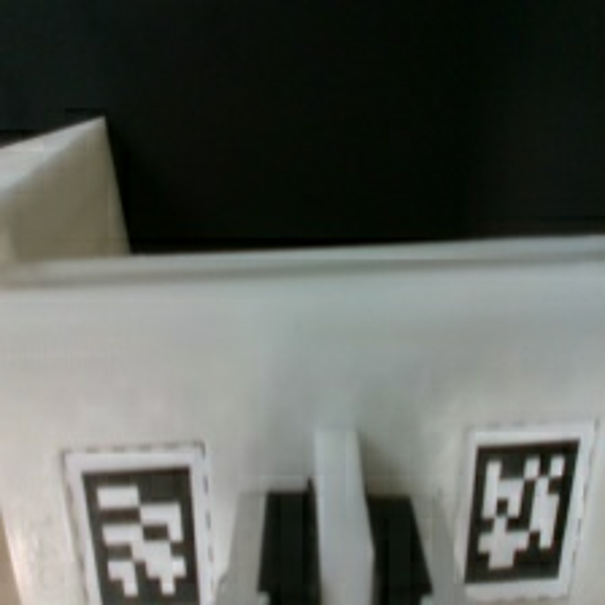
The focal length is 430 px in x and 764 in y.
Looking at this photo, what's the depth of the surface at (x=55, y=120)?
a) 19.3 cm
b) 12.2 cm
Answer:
b
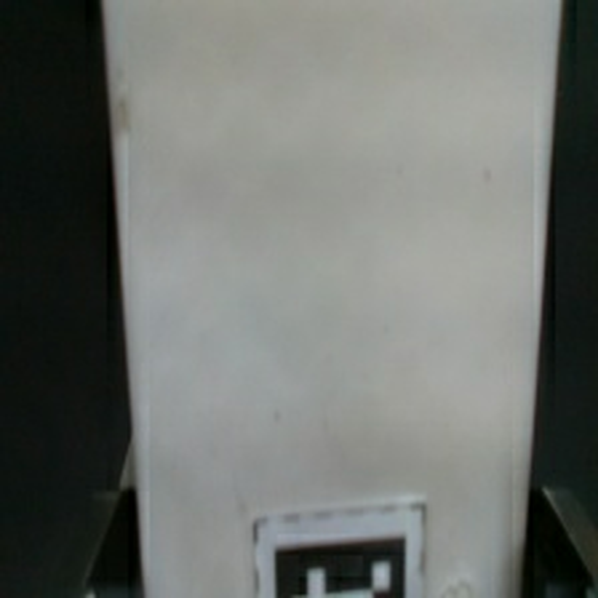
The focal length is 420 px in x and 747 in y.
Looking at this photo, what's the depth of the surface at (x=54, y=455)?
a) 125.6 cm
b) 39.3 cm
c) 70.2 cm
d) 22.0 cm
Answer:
d
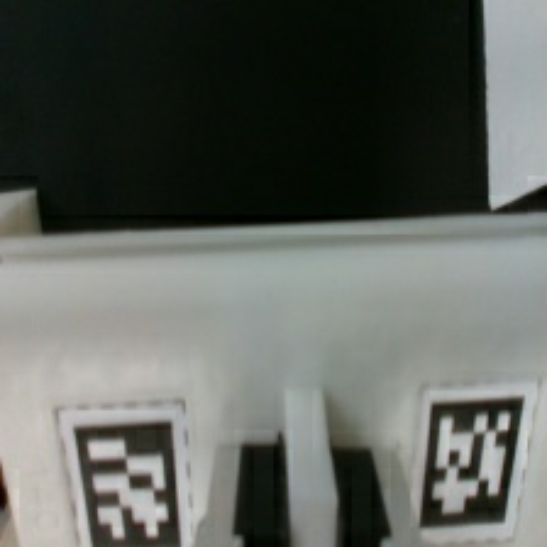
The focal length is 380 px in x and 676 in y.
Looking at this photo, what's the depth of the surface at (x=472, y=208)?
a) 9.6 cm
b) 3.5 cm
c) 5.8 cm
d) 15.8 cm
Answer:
d
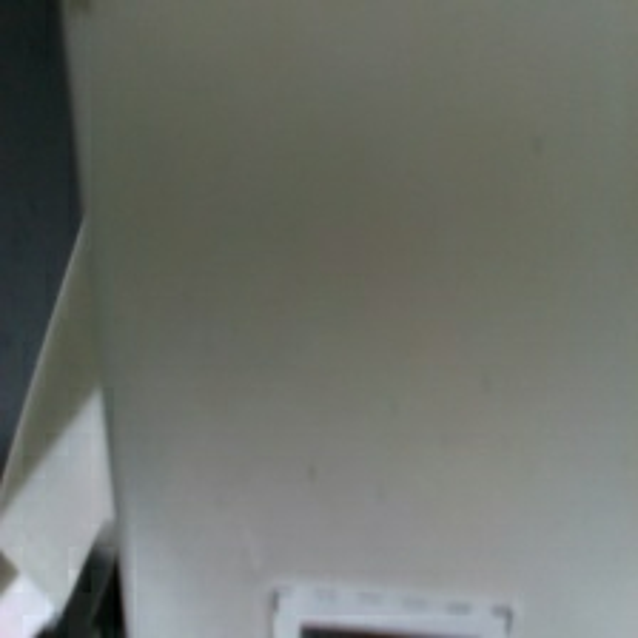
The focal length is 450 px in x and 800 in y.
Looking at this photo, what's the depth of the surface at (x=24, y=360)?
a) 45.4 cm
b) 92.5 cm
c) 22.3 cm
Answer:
c
